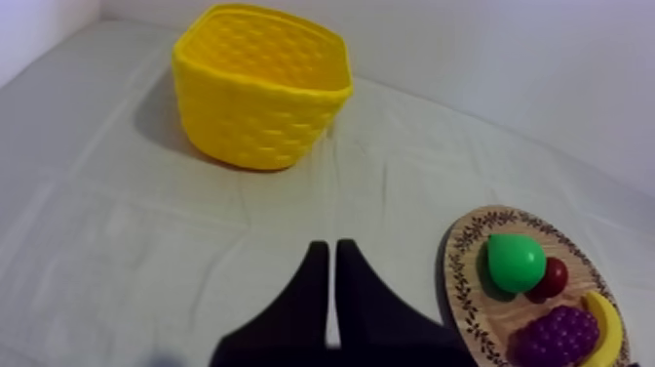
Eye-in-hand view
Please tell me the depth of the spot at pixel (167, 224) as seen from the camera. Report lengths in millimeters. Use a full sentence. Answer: The spot at pixel (167, 224) has a depth from the camera of 339 mm.
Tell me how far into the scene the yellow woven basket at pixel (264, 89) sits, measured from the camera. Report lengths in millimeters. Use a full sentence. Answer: The estimated depth of the yellow woven basket at pixel (264, 89) from the camera is 335 mm.
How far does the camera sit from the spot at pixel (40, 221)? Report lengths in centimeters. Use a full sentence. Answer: The distance from the camera to the spot at pixel (40, 221) is 28.8 cm.
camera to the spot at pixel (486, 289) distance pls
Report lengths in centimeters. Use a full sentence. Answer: The z-distance from the camera to the spot at pixel (486, 289) is 38.2 cm.
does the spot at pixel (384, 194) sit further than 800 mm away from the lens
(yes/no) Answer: no
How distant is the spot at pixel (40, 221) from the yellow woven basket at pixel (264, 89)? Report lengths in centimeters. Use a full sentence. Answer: From the yellow woven basket at pixel (264, 89) to the spot at pixel (40, 221) it is 25.8 cm.
